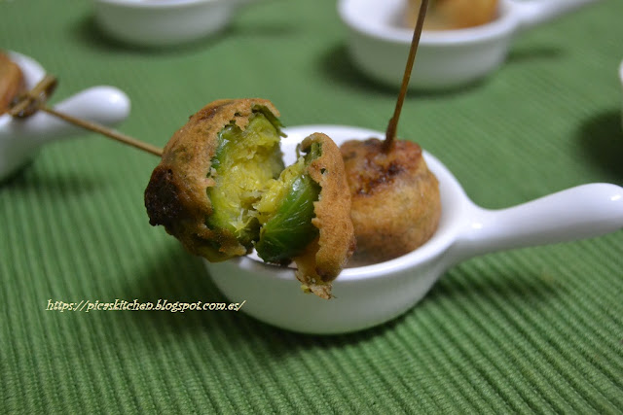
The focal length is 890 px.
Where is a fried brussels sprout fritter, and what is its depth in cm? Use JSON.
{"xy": [254, 192], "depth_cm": 20.6}
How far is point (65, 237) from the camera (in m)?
0.260
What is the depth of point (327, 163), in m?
0.202
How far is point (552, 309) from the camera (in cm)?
23.1
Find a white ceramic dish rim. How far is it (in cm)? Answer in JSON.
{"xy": [406, 259], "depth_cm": 21.0}
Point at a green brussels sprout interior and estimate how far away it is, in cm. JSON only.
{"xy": [243, 175], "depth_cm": 20.8}
